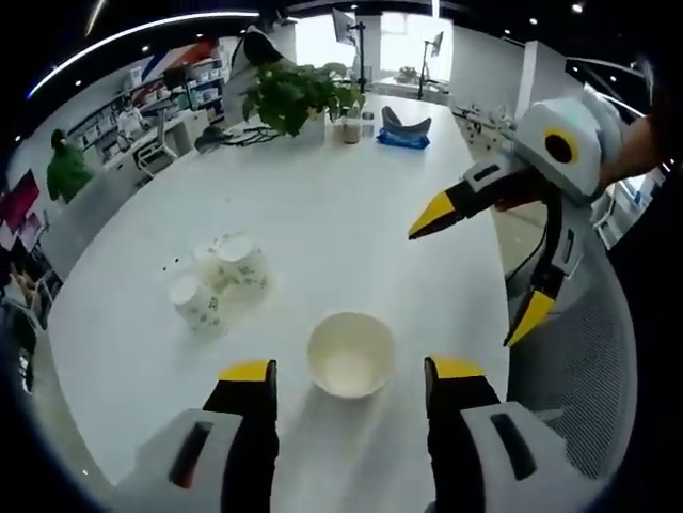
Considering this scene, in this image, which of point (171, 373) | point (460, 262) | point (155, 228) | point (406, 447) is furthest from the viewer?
point (155, 228)

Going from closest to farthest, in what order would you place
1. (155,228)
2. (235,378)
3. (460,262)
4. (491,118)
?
(235,378)
(460,262)
(155,228)
(491,118)

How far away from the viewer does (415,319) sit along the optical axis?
29.0 cm

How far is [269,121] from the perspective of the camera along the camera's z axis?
2.005 ft

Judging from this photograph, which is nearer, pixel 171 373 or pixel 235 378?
pixel 235 378

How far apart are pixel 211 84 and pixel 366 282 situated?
598.8 centimetres

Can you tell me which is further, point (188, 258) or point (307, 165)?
point (307, 165)

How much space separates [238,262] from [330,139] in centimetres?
63.3

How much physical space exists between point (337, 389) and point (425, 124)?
74.4 centimetres

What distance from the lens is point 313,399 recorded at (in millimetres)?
221

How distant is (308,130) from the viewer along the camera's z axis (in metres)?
0.66

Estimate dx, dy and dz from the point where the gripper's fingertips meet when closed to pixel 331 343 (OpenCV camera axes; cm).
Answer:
(-1.0, 2.2, 5.4)

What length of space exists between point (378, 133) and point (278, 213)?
566 millimetres

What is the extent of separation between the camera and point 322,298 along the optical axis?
12.29 inches

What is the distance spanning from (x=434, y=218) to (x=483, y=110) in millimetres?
5320

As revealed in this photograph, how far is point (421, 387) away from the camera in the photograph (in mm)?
227

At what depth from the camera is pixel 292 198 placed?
18.67 inches

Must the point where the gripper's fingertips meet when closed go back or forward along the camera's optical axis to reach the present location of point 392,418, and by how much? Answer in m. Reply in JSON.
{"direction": "forward", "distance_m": 0.080}

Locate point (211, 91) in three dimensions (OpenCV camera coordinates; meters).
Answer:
(-3.148, -3.841, 3.497)

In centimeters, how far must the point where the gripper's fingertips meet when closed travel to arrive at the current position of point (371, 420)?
15.8

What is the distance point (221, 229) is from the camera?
0.41 meters

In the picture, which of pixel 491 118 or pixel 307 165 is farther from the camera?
pixel 491 118

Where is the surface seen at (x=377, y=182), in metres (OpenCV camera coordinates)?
(0.073, -0.177, 0.517)

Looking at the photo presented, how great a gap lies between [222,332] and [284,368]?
10.6cm

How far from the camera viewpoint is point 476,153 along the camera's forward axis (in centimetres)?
271.8

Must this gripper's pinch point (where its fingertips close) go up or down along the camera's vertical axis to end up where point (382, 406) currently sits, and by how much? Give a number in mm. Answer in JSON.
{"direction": "down", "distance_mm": 120}

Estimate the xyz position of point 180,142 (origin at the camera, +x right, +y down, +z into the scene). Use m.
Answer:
(-2.114, -1.446, 2.026)
